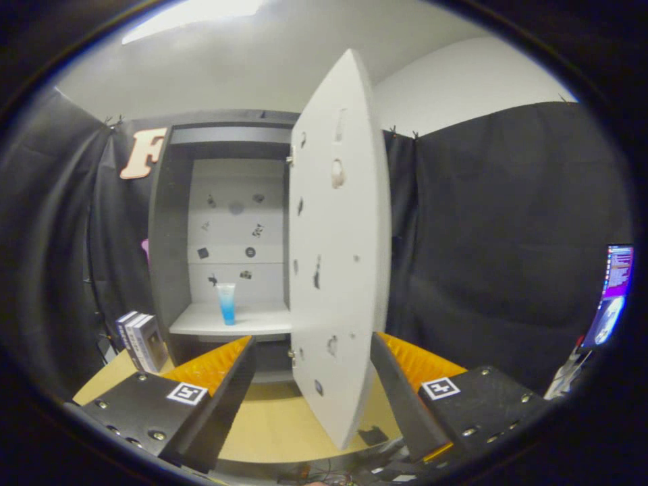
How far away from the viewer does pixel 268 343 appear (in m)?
0.706

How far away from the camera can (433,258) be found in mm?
1114

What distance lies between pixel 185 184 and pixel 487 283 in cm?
132.3

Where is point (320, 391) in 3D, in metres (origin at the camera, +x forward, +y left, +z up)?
(0.309, 0.002, -0.303)

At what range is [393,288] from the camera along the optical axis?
1.187 metres

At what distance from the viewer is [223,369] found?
9.0 centimetres

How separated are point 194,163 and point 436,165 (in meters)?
1.230

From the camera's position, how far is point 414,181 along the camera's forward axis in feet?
3.994

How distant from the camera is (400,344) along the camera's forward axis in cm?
12.4

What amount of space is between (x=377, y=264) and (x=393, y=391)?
0.404 feet

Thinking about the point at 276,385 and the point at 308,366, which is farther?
the point at 276,385

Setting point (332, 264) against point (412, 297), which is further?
point (412, 297)

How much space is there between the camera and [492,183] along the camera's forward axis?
80.1 cm

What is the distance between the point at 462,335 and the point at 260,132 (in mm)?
1287

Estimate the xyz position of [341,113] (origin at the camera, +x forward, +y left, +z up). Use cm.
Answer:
(24.5, -2.5, 19.7)

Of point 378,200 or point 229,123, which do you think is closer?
point 378,200

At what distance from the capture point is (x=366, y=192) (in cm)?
20.4

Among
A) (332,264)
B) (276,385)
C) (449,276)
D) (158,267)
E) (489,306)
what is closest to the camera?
(332,264)

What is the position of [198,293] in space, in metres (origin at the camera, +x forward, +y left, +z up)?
(0.680, 0.449, -0.205)

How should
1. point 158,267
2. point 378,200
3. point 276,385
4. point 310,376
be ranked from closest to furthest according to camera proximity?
point 378,200 < point 310,376 < point 158,267 < point 276,385

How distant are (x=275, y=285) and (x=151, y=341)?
0.574 metres

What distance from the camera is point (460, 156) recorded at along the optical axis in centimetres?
95.1

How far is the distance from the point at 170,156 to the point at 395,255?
1.144m
